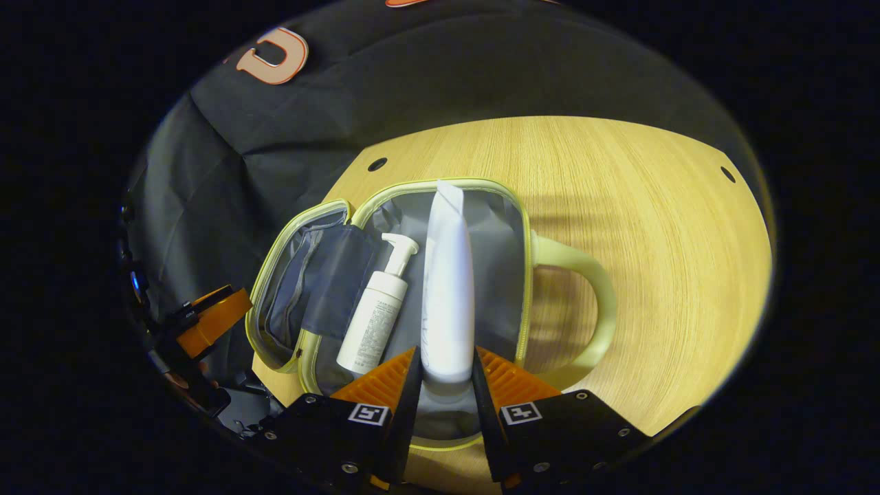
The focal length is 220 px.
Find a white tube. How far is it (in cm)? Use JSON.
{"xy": [447, 289], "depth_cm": 11.5}
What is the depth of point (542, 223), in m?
0.243
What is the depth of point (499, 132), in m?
0.352
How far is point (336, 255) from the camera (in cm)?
23.5
